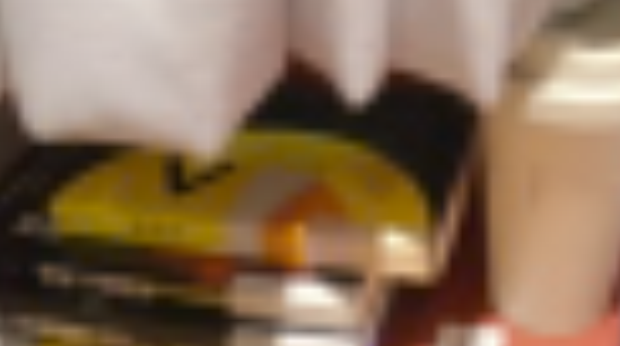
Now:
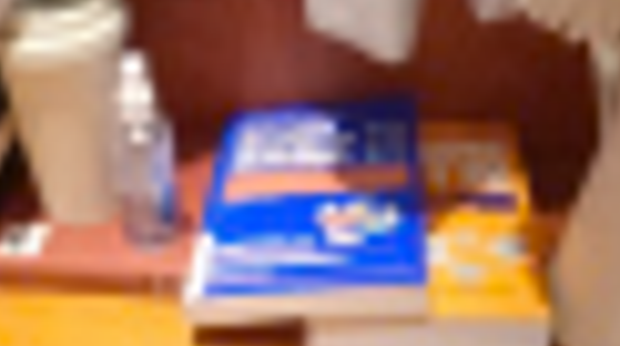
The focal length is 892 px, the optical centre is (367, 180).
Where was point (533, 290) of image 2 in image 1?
out of view
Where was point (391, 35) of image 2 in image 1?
out of view
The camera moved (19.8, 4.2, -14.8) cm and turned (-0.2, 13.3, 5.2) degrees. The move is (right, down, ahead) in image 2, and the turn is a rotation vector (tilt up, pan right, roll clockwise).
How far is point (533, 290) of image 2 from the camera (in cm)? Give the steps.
Match in image 1: out of view, so can't triangulate
Depth by eye ≈ 54.3 cm
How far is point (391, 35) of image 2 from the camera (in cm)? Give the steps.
Match in image 1: out of view, so can't triangulate
Depth by eye ≈ 47.4 cm
